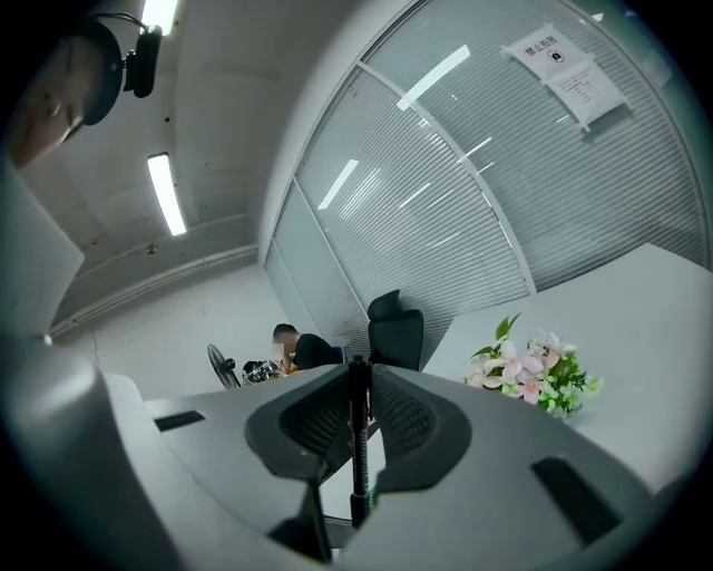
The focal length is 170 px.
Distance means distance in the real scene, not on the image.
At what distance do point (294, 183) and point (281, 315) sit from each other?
2.34 m

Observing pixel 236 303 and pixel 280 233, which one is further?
pixel 236 303

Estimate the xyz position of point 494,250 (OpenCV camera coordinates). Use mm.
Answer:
(594, -147, 621)

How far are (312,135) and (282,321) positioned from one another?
2.86 meters

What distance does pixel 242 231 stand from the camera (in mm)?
2792

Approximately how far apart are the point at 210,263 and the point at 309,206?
244.3 cm

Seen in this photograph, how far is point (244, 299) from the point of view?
8.982ft

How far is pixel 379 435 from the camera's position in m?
0.37

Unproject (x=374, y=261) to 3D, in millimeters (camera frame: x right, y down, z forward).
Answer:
(105, -147, 1110)

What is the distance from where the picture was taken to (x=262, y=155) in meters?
1.70

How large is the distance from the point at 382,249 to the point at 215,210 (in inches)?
114.33

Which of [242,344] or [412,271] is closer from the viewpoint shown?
[412,271]

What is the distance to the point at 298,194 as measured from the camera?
146.6cm

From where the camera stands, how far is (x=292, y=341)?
4.268ft

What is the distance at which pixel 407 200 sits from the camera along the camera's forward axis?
2.687ft

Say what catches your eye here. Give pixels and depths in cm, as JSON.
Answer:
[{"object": "pen", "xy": [360, 435], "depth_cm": 9.9}]

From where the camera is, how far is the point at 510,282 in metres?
0.60

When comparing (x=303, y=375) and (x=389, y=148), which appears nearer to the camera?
(x=303, y=375)
